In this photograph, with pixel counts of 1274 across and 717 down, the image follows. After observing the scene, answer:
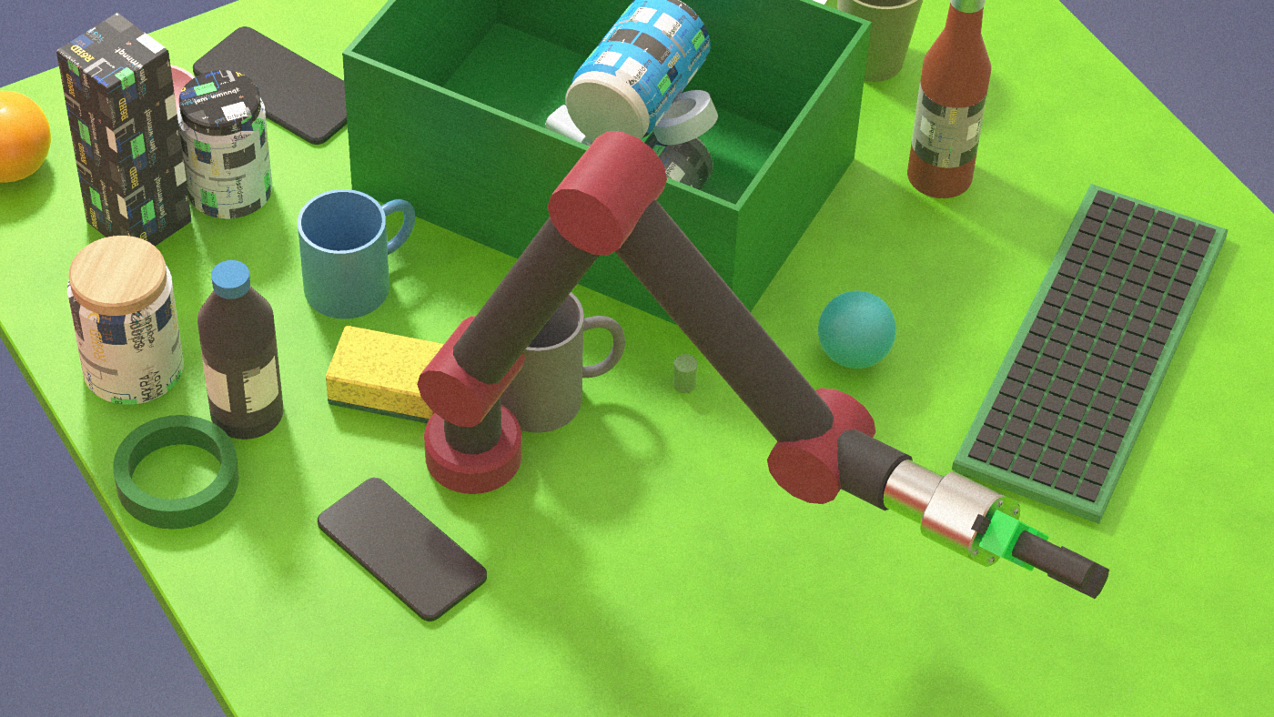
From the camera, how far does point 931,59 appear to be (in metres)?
2.452

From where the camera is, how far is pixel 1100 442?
2.351m

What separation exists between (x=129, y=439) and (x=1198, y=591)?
0.881 m

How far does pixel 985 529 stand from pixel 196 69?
3.147ft

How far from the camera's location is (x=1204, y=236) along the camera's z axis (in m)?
2.508

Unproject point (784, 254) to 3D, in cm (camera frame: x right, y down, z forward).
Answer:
(13.1, -9.2, 248.7)

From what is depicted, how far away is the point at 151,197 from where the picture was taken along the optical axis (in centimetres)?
244.3

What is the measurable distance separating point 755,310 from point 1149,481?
1.221 feet

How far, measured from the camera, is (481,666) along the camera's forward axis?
2209mm

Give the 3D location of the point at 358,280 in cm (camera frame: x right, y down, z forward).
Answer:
(-23.8, -6.7, 240.5)

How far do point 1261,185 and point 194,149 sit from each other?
183.7cm

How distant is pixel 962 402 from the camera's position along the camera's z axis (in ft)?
7.865

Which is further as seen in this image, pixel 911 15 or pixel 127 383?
pixel 911 15

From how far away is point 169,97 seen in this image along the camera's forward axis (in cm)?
238.4

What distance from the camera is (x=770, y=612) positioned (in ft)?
7.382

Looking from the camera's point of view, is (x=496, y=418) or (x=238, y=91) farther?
(x=238, y=91)

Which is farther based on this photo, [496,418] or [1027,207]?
[1027,207]
